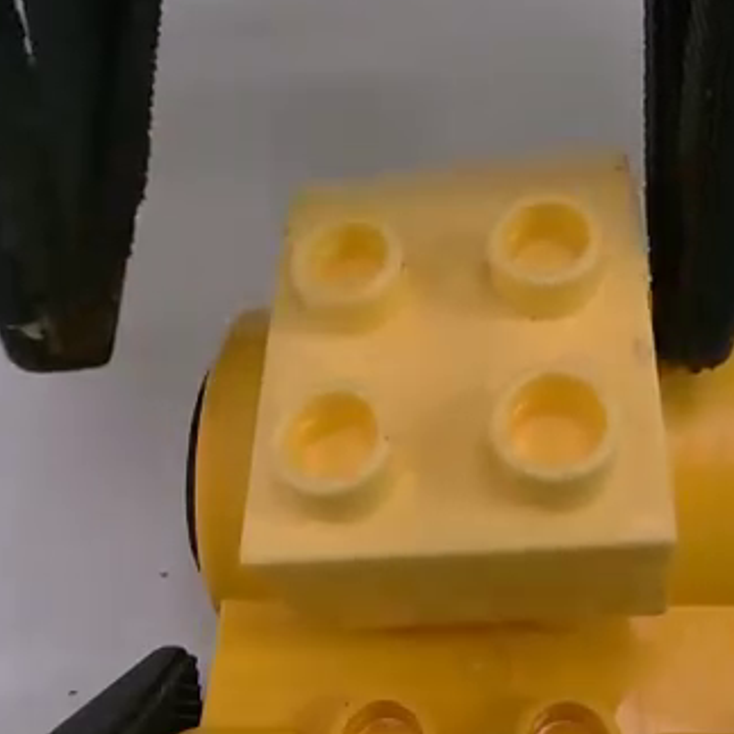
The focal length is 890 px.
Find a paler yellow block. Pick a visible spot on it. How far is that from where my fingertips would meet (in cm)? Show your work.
Where the fingertips would meet: pixel (476, 694), depth ~ 9.5 cm
Paler yellow block: pixel (464, 398), depth ~ 7.0 cm
Ahead = object depth - fingertip depth = 7.0 - 9.5 = -2.5 cm
Right of the fingertips ~ -0.1 cm
Down from the fingertips ~ -3.2 cm
Total distance = sqrt(ahead**2 + right**2 + down**2) = sqrt((-2.5)**2 + (-0.1)**2 + (-3.2)**2) = 4.1 cm
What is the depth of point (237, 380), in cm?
8.8
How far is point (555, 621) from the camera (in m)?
0.080
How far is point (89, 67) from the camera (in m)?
0.092
